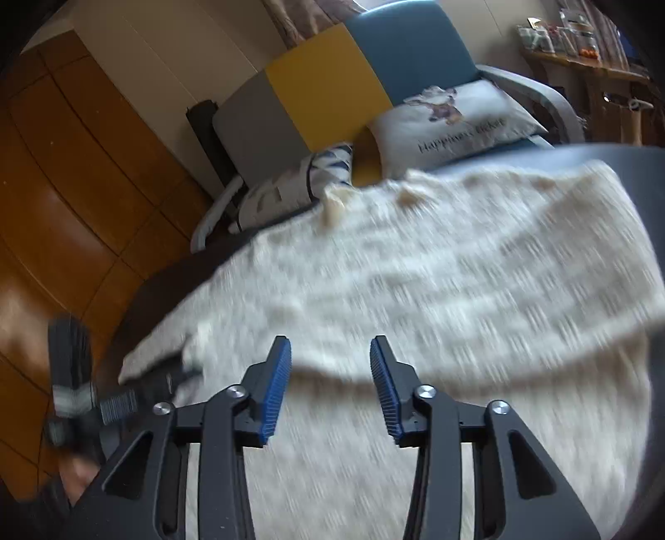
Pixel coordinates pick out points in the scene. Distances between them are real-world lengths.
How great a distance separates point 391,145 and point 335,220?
506mm

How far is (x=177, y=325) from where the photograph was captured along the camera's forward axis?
1.224 feet

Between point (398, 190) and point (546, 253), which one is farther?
point (398, 190)

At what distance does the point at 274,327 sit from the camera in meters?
0.25

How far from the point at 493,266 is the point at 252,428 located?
0.569 ft

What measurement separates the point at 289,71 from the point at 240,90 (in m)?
0.25

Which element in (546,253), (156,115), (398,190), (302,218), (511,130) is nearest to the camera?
(546,253)

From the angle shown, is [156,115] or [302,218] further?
[156,115]

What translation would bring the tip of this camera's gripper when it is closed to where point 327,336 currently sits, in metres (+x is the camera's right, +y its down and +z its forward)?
(-0.001, 0.012, 0.079)

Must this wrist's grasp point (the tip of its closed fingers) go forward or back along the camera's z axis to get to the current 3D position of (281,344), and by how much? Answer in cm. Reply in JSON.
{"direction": "back", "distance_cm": 2.2}

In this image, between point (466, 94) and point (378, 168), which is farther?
point (378, 168)

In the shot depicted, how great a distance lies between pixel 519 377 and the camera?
0.11 metres

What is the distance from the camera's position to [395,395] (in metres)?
0.08

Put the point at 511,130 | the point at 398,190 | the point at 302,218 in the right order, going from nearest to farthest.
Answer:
the point at 398,190, the point at 302,218, the point at 511,130

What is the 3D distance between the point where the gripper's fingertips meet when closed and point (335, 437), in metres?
0.07

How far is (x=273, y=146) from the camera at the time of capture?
97.2cm

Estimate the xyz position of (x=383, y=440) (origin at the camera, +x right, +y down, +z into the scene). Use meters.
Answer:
(0.034, 0.097, 0.129)

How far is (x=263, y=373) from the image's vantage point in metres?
0.09

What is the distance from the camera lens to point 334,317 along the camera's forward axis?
218 millimetres

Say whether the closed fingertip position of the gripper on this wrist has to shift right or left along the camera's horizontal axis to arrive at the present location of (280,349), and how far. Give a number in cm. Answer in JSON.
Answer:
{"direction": "left", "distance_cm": 2.1}

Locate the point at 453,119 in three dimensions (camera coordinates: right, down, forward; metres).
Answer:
(0.351, -0.444, 0.551)

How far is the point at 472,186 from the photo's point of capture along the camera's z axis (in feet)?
0.72

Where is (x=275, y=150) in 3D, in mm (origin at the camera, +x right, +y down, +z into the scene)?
(-220, -542, 982)

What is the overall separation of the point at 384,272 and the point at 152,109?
176.9cm

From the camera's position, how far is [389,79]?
684 mm

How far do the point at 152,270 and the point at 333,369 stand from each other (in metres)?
1.35

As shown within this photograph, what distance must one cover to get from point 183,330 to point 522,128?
0.91 m
